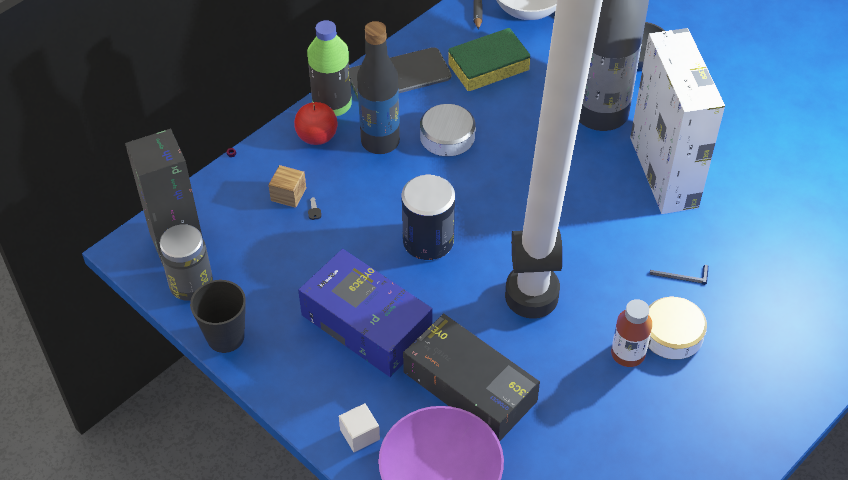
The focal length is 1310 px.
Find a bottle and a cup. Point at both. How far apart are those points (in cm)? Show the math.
Bottle: at (632, 334), depth: about 170.4 cm
Cup: at (218, 309), depth: about 178.4 cm
Gap across the image: about 55.3 cm
Depth gap = 178.4 - 170.4 = 8.0 cm
Straight-line distance = sqrt(gap across the image^2 + depth gap^2) = sqrt(55.3^2 + 8.0^2) = 55.9 cm
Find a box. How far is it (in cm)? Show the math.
Position in the image: (162, 183)
Opposite edges: (141, 203), (191, 189)
Apparent size = sqrt((191 - 141)^2 + (203 - 189)^2) = 52 px
Physical size: about 6.9 cm
Distance from the camera = focal length * physical size / apparent size = 1310 * 6.9 / 52 = 173.8 cm
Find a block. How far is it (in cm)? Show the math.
Position in the image: (359, 427)
Opposite edges: (350, 410), (367, 444)
Apparent size = sqrt((367 - 350)^2 + (444 - 410)^2) = 38 px
Physical size: about 4.9 cm
Distance from the camera = focal length * physical size / apparent size = 1310 * 4.9 / 38 = 168.9 cm
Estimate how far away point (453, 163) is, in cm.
198.7
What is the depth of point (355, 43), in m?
2.630
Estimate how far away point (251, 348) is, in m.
1.782
